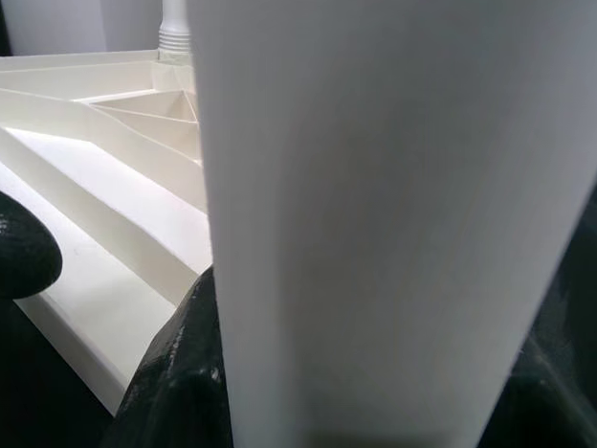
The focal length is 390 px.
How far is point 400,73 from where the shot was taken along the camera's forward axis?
4.5 centimetres

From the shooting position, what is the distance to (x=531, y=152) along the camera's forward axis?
48 mm

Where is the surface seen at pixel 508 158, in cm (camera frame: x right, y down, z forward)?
(2.6, -0.8, 4.8)

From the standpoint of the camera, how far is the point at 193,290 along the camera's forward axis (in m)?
0.07

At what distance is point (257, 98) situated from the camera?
50 mm

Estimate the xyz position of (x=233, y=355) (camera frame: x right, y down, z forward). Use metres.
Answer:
(-0.010, 0.020, 0.059)

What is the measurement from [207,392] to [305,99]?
1.74 inches

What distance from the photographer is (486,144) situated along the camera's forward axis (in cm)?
4.7

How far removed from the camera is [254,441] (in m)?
0.06

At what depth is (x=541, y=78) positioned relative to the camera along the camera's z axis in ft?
0.14

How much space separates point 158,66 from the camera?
0.45 meters

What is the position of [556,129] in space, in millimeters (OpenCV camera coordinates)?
(31, -11, 47)

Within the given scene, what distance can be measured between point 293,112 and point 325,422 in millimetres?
45

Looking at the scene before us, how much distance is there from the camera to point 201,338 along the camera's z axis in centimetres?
6.2

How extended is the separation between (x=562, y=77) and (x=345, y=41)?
0.03 metres
